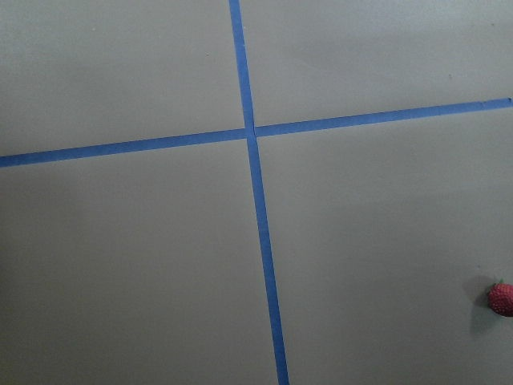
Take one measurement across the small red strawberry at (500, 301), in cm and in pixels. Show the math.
True size: about 3.0 cm
Endpoints: (500, 282), (500, 314)
Size in pixels = 314 - 282 = 32 px
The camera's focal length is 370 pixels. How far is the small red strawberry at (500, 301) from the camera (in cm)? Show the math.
Distance from the camera = focal length * true size / size in pixels = 370 * 3.0 / 32 = 34.7 cm
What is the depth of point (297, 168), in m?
0.354
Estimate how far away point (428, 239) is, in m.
0.361
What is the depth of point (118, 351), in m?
0.337
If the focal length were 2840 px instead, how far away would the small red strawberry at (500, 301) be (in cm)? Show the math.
Distance from the camera = focal length * true size / size in pixels = 2840 * 3.0 / 32 = 266.2 cm
